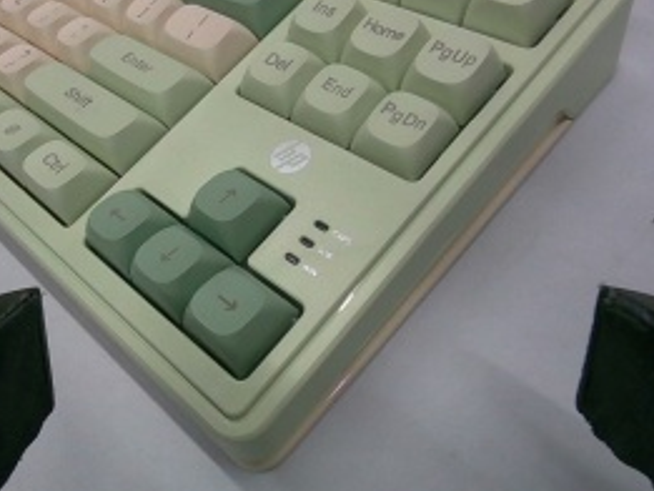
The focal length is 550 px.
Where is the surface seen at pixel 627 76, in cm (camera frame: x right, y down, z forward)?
(8.5, -4.8, 16.9)

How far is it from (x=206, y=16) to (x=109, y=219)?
2.76 inches

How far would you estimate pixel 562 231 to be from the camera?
142 mm

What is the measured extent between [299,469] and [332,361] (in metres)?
0.026

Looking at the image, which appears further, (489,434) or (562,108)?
(562,108)

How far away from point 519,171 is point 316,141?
54 mm

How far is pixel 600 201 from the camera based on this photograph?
5.76 inches

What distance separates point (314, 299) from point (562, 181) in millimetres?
80

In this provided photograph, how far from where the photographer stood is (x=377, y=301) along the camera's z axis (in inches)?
4.55

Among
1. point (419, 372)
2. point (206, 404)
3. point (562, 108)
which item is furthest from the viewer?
point (562, 108)

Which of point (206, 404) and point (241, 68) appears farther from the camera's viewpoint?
point (241, 68)

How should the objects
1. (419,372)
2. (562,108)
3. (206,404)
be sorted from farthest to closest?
(562,108)
(419,372)
(206,404)

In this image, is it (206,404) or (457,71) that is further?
(457,71)

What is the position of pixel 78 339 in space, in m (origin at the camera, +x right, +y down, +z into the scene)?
(-0.066, 0.025, 0.138)

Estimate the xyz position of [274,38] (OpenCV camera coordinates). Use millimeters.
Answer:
(-15, -58, 155)

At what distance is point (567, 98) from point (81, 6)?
15.2 cm

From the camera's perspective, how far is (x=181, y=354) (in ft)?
0.356

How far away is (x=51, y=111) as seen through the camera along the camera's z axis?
148 mm

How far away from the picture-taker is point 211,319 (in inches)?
4.15

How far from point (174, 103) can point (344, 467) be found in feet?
0.330

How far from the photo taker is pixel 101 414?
0.411 ft

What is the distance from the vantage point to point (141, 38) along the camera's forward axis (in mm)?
163

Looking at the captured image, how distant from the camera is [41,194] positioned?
0.440 feet
